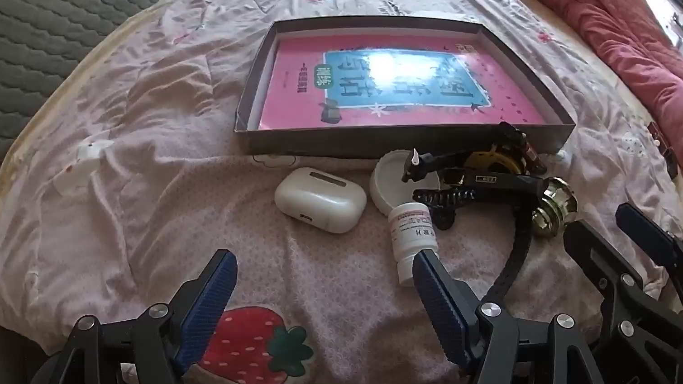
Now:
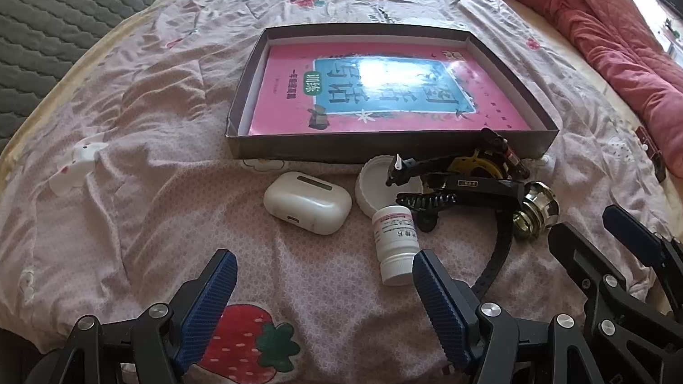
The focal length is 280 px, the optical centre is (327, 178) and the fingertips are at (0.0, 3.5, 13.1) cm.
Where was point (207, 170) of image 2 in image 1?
[215, 166]
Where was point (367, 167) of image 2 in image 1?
[382, 162]
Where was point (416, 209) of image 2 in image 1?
[434, 206]
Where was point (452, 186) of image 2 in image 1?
[470, 182]
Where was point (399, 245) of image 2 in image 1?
[417, 245]
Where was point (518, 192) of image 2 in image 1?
[537, 188]
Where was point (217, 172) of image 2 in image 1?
[226, 168]
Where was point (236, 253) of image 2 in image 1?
[244, 253]
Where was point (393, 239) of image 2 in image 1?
[411, 238]
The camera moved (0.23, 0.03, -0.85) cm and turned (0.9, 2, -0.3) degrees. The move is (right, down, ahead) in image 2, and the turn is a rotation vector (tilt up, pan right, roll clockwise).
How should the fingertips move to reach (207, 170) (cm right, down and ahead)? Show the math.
Match in image 1: (215, 166)
Lens distortion: small
With the camera's turn undone = (215, 166) rotated by (-0.9, -2, 0.3) degrees = (204, 170)
Disparity in x = 204 - 207 = -3 px, too small to triangulate
Estimated depth ≈ 19.7 cm
Right of the camera ≈ -9.0 cm
Down from the camera ≈ -0.6 cm
From the fingertips = (right, down, depth) - fingertips = (-9.0, -0.6, 19.7) - (0.0, 3.5, 13.1) = (-9.0, -4.1, 6.6) cm
Between the fingers? no
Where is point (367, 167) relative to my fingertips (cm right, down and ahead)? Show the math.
Match in image 1: (382, 162)
Lens distortion: small
With the camera's turn undone = (382, 162) rotated by (-0.9, -2, 0.3) degrees = (372, 167)
Disparity in x = 372 - 367 = 5 px, too small to triangulate
Estimated depth ≈ 20.4 cm
Right of the camera = (x - centre x) * depth / focal length = (367 - 327) * 20.4 / 280 = 2.9 cm
Down from the camera = (y - centre y) * depth / focal length = (167 - 178) * 20.4 / 280 = -0.8 cm
From the fingertips = (right, down, depth) - fingertips = (2.9, -0.8, 20.4) - (0.0, 3.5, 13.1) = (2.9, -4.3, 7.3) cm
Between the fingers? no
